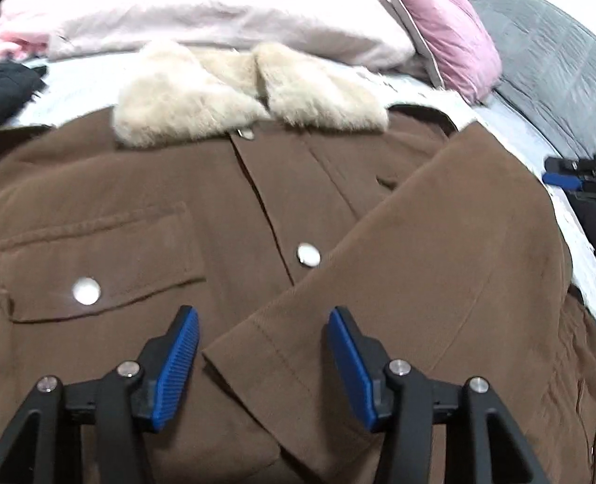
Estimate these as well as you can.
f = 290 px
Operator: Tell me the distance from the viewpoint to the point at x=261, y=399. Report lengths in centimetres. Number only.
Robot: 9.6
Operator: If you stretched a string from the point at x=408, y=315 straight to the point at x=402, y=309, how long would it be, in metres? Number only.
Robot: 0.004
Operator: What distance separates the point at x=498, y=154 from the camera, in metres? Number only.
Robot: 0.268
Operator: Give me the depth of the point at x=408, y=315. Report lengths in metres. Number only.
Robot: 0.132
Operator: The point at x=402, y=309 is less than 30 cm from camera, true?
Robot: Yes.
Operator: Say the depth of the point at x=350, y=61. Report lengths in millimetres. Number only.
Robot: 518
